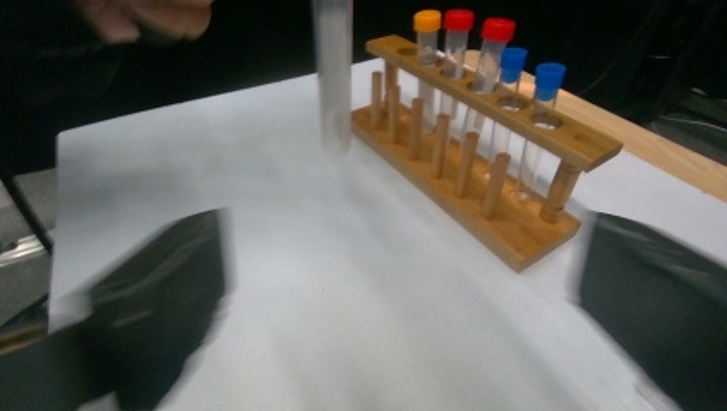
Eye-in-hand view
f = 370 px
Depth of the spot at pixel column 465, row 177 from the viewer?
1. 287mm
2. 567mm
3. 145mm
1.
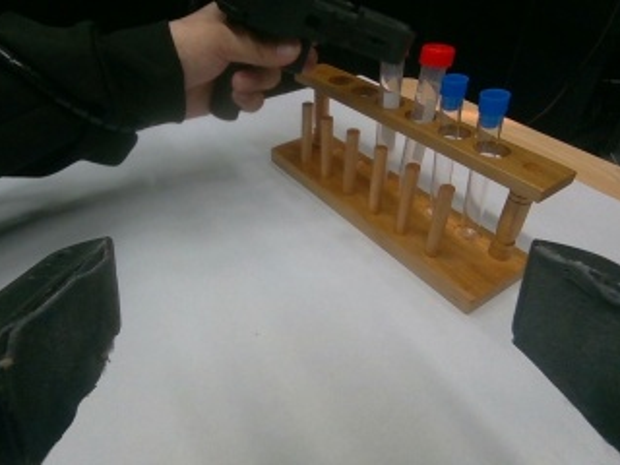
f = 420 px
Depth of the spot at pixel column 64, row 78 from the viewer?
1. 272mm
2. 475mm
1.
